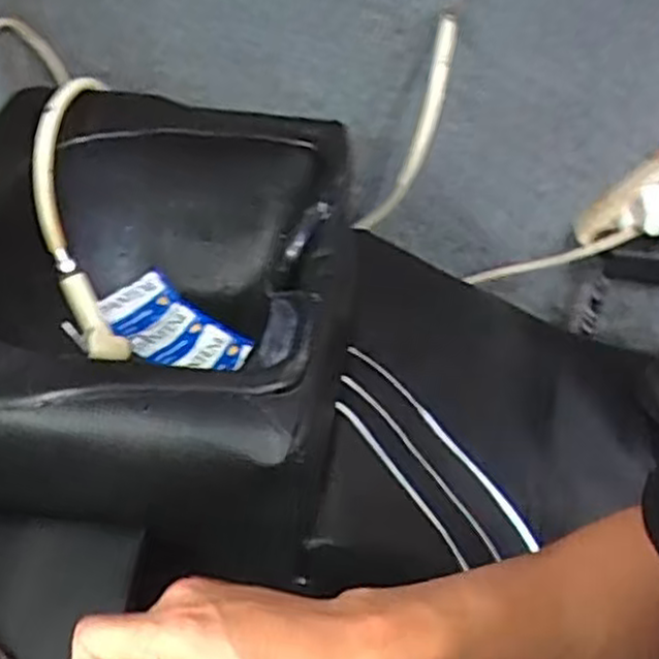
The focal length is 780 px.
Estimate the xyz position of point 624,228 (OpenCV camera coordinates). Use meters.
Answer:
(0.383, -0.129, 1.035)

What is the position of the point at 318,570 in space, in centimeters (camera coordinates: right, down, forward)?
(-1.0, 22.5, 71.1)

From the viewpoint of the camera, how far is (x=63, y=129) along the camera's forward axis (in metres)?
0.900

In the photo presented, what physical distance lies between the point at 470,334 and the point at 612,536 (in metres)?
0.552

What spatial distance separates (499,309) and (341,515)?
0.487 metres

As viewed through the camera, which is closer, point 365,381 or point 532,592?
point 532,592

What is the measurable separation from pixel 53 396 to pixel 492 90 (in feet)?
2.233

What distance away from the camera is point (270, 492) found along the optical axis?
671 millimetres

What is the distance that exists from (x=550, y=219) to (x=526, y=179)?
0.072 meters

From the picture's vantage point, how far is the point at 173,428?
0.599 meters

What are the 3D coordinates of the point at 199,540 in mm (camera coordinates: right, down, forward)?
(-118, 193, 692)

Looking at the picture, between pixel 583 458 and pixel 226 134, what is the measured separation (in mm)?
550

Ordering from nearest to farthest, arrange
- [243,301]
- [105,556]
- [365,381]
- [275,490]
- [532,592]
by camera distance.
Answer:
[532,592] → [105,556] → [275,490] → [365,381] → [243,301]

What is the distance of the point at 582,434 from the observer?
896mm

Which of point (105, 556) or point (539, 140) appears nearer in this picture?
point (105, 556)

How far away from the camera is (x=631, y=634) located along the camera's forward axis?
438 millimetres

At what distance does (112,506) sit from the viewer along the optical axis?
665 millimetres

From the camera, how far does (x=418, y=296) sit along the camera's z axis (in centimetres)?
107.6

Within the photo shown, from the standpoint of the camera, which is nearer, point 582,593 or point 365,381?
point 582,593

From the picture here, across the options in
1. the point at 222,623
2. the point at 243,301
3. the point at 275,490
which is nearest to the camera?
the point at 222,623

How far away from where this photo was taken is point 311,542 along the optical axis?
69.2 centimetres

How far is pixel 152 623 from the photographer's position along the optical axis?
360mm

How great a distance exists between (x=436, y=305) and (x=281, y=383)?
0.491 metres
